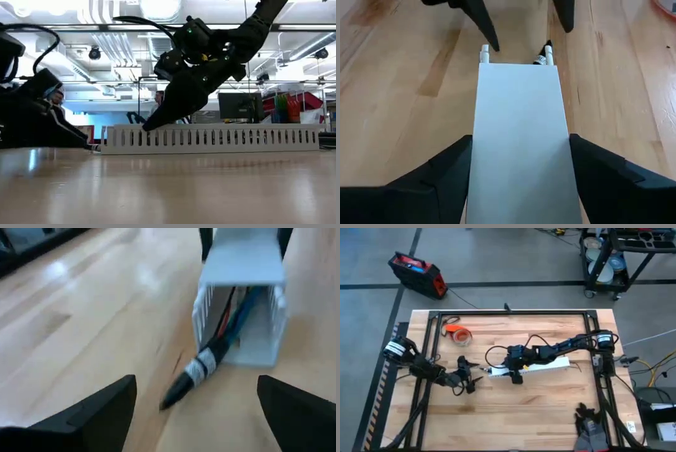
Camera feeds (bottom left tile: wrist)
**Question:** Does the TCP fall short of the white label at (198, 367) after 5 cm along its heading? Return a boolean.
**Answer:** false

